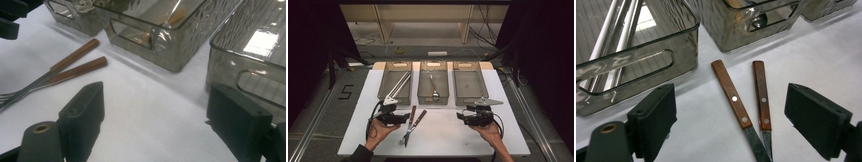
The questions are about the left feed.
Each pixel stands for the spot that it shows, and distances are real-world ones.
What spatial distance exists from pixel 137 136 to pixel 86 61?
0.17m

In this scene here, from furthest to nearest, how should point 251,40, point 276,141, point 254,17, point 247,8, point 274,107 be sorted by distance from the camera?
point 254,17
point 251,40
point 247,8
point 274,107
point 276,141

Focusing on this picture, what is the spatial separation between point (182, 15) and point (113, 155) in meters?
0.26

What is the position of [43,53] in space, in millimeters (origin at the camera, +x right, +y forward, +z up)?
(-199, 330, 53)

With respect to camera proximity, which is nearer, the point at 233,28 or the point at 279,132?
the point at 279,132

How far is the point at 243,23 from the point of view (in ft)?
0.78

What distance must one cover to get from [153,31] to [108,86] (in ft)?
0.34

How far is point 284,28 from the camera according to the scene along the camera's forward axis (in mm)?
258

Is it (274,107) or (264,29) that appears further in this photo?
(264,29)

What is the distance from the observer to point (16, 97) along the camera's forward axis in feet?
0.87

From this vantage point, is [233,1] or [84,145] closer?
[84,145]

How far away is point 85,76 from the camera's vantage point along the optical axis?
0.889 feet

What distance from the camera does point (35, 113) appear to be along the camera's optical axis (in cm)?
24.4

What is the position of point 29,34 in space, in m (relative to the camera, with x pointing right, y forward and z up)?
(-0.266, 0.390, 0.111)

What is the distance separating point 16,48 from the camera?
1.188 feet

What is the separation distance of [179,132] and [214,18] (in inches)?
6.98

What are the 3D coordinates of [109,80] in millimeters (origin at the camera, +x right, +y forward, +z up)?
(-52, 257, 1)

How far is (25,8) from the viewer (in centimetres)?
27.1

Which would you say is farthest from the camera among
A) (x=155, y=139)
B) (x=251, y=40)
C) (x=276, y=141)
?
(x=251, y=40)

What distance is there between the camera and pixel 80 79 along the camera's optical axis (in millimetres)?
269

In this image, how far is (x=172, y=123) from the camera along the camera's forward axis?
0.653 feet

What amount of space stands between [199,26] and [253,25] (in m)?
0.12

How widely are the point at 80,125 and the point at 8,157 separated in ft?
0.09
